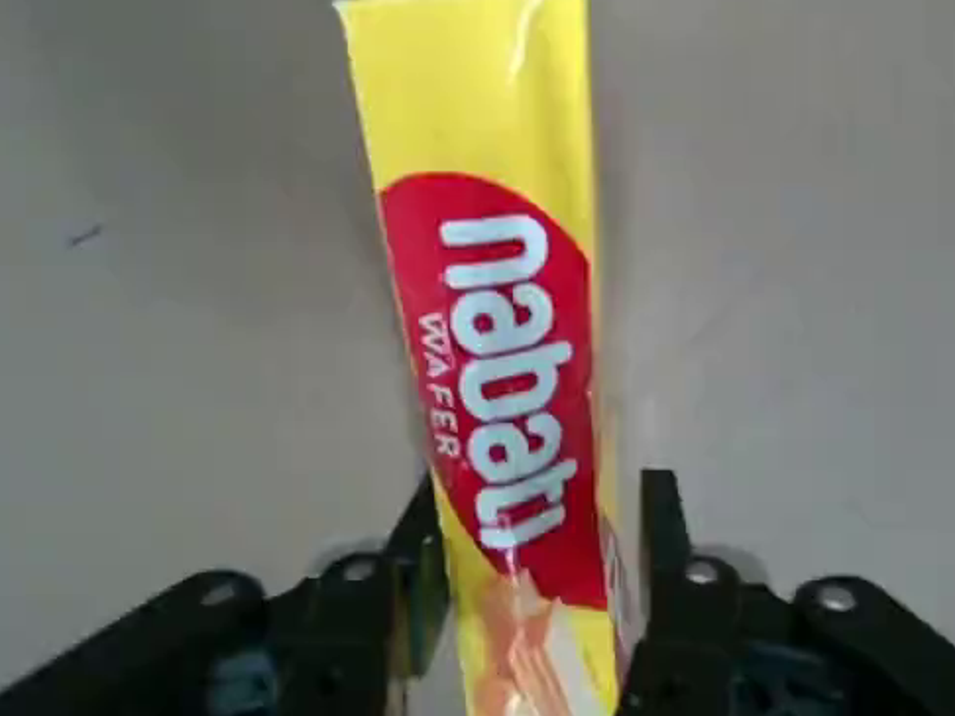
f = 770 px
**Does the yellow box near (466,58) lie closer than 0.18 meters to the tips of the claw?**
Yes.

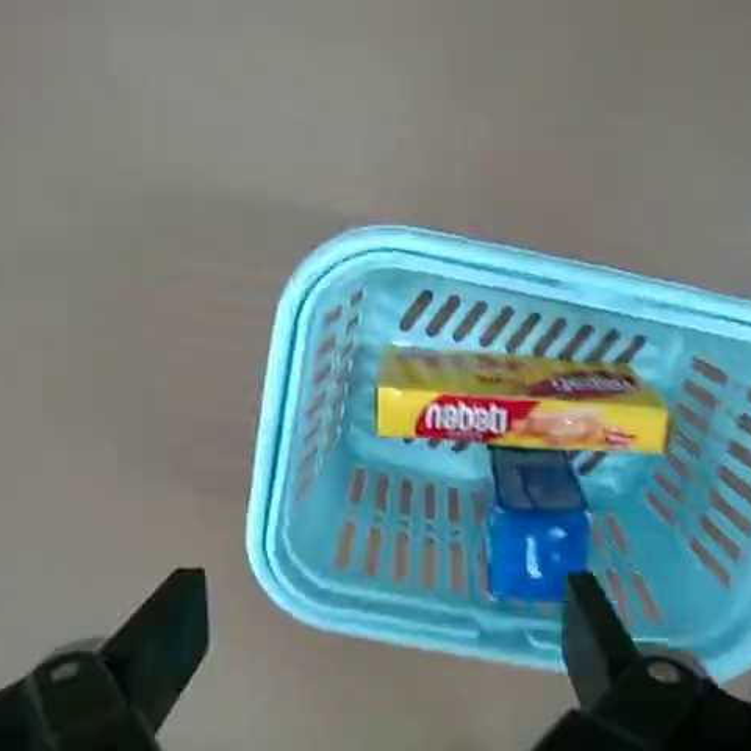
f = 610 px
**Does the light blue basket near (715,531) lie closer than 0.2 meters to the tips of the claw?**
No.

